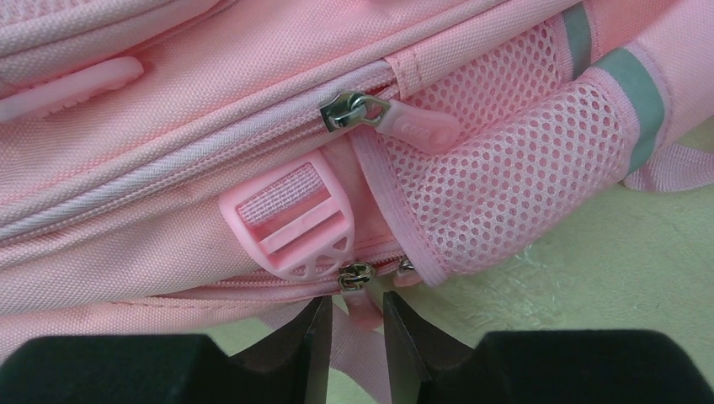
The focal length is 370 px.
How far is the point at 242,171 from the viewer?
0.086 metres

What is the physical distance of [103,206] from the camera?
0.257 ft

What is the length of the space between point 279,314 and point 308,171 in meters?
0.053

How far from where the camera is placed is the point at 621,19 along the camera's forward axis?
0.101 m

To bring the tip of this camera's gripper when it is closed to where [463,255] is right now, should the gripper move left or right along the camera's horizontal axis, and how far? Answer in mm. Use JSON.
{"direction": "right", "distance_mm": 29}

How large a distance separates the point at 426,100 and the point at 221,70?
4.8 cm

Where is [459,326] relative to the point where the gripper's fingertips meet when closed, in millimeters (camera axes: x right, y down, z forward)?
(48, 22, 29)

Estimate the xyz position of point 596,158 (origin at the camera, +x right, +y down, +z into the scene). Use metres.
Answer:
(0.061, -0.013, 0.095)

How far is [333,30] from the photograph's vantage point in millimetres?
81

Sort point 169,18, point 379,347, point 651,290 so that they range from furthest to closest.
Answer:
point 651,290 → point 379,347 → point 169,18

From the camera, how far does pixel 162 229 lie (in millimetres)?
88

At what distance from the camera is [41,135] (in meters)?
0.076

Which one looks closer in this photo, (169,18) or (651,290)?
(169,18)

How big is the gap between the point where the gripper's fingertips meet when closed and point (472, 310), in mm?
63

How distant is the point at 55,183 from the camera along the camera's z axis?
0.250ft

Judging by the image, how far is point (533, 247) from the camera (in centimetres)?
16.9

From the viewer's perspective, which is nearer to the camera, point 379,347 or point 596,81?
point 596,81

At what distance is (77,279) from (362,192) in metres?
0.072

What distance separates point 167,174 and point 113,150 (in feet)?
0.040

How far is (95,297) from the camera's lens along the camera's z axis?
89 mm

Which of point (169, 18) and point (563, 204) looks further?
point (563, 204)

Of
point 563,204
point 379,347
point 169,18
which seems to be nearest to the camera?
point 169,18

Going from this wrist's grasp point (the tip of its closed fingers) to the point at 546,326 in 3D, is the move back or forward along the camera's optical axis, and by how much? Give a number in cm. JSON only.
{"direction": "forward", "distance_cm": 2.2}

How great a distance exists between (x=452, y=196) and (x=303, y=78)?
0.155 ft

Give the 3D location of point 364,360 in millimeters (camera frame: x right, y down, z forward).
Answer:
(1, 57, 136)

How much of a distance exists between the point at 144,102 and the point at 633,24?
12.8 cm

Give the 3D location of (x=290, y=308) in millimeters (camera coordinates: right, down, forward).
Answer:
(-23, 32, 116)
